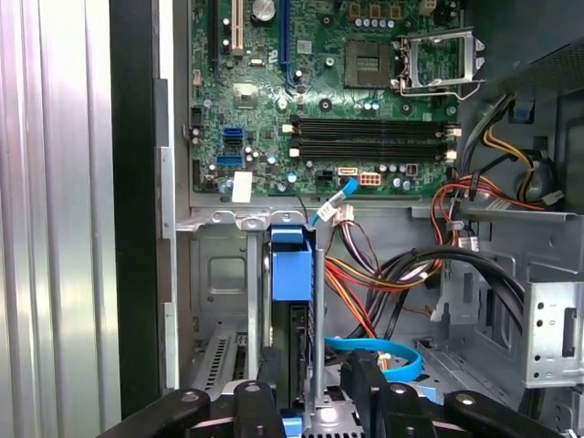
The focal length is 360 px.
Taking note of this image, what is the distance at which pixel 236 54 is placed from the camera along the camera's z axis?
0.31 metres

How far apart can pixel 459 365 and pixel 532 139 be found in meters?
0.23

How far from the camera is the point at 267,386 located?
0.11 metres

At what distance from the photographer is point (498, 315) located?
28.1 centimetres

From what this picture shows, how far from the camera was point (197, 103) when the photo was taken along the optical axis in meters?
0.32

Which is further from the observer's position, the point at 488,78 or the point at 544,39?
the point at 488,78

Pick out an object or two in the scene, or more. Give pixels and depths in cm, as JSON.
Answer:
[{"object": "disk", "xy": [292, 274], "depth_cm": 19.2}]

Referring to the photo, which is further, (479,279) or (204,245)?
(204,245)

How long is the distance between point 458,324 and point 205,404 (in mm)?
265

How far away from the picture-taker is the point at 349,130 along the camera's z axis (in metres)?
0.32

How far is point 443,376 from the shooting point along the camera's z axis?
29.6cm

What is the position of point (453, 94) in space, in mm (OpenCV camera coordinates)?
(149, -120, 331)

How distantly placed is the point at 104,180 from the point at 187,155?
0.285 ft

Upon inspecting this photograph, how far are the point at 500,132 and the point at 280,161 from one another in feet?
0.72

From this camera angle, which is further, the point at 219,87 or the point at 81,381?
the point at 81,381

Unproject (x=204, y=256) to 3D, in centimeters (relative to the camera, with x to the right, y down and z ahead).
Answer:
(-8.2, 3.1, 34.0)

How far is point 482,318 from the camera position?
0.991 ft

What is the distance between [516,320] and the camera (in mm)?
232
